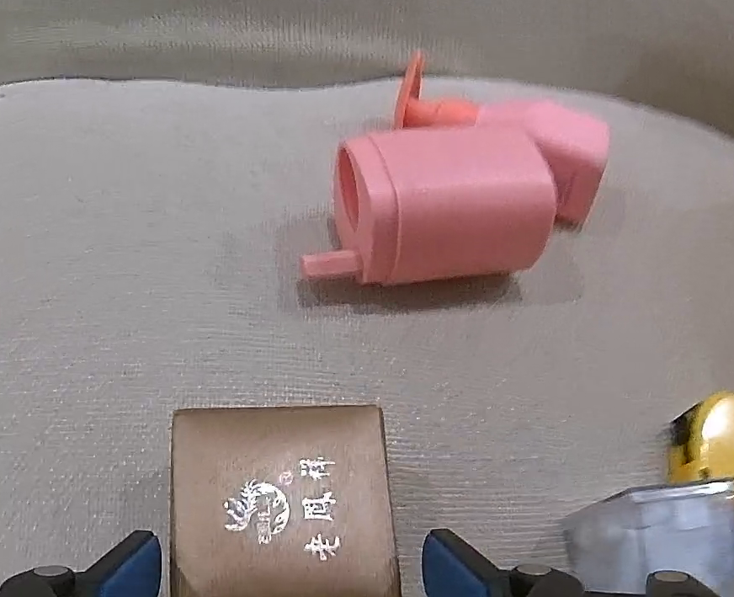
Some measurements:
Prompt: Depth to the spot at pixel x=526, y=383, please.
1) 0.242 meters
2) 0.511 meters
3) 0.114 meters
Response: 1

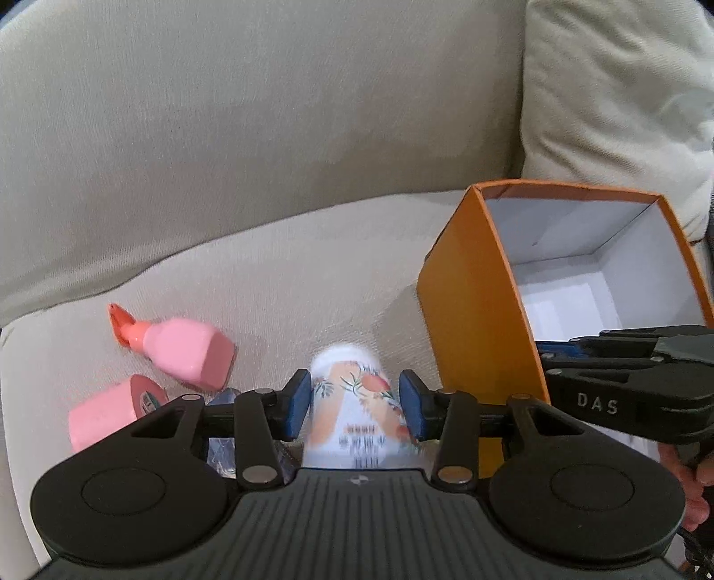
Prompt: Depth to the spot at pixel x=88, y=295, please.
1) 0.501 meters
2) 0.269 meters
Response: 2

